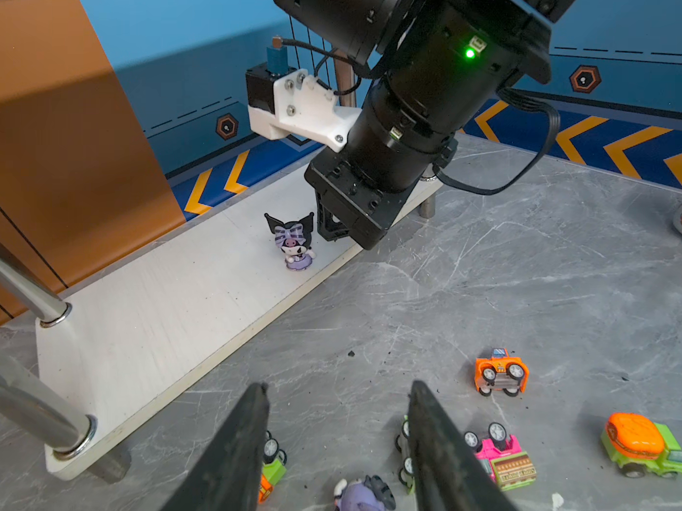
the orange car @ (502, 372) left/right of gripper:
right
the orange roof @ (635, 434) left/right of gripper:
right
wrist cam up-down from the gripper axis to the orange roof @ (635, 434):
16 cm down
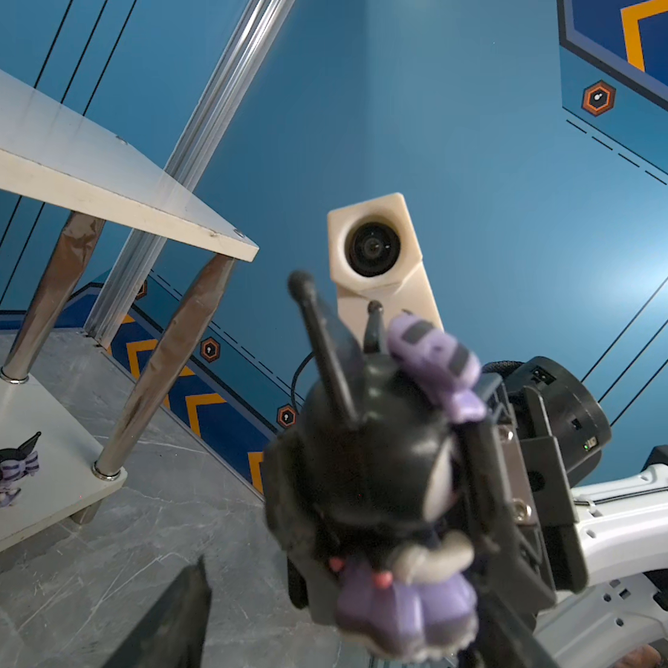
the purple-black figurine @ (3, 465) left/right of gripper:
left
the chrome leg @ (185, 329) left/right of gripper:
left
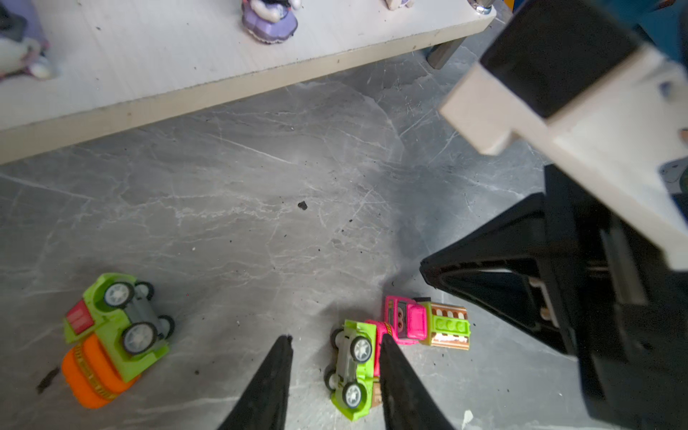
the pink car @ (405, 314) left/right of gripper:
right
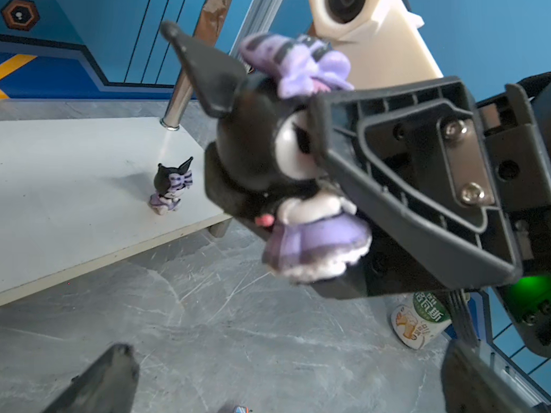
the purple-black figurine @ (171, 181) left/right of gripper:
left
